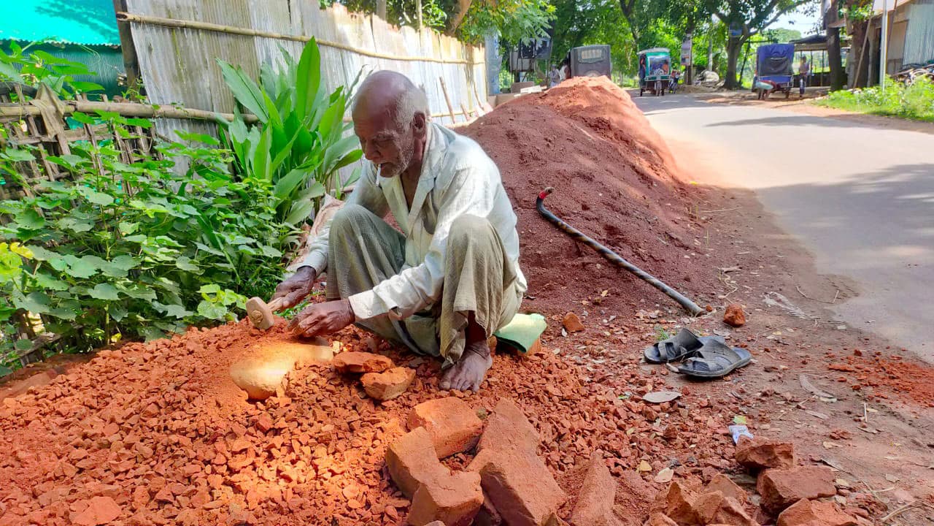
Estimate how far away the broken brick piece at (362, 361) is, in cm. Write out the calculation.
Endpoints: (332, 362), (393, 362)
Actual size: about 22.8 cm
Size in pixels = 393 - 332 = 61 px
Focal length: about 590 px
Distance = focal length * actual size / size in pixels = 590 * 22.8 / 61 = 220.5 cm
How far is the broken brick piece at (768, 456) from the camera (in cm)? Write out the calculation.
Endpoints: (734, 453), (794, 455)
Actual size: about 19.9 cm
Size in pixels = sqrt((794 - 734)^2 + (455 - 453)^2) = 60 px
Distance = focal length * actual size / size in pixels = 590 * 19.9 / 60 = 195.7 cm
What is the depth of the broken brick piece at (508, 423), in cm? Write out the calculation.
Endpoints: (478, 441), (539, 441)
Actual size: about 20.1 cm
Size in pixels = 539 - 478 = 61 px
Distance = focal length * actual size / size in pixels = 590 * 20.1 / 61 = 194.4 cm
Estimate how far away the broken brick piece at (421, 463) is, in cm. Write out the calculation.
Endpoints: (398, 438), (426, 480)
Actual size: about 15.3 cm
Size in pixels = sqrt((426 - 398)^2 + (480 - 438)^2) = 50 px
Distance = focal length * actual size / size in pixels = 590 * 15.3 / 50 = 180.5 cm
